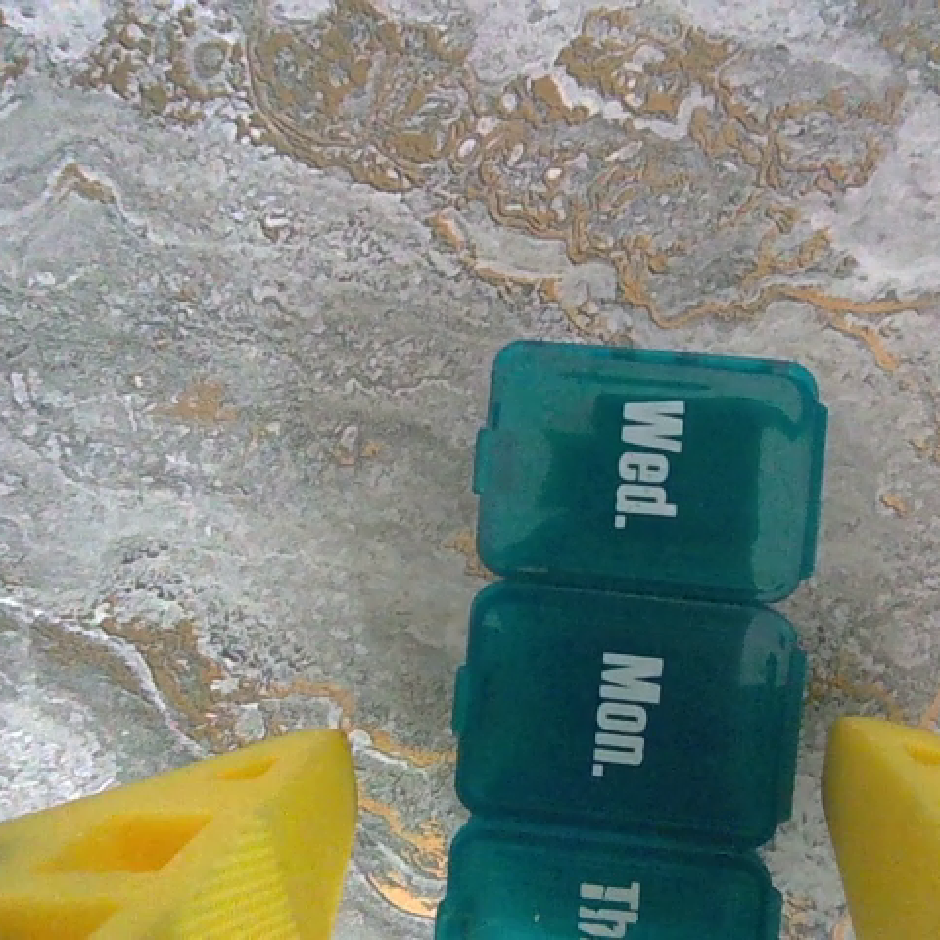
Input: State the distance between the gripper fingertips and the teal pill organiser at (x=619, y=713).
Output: 0.7 centimetres
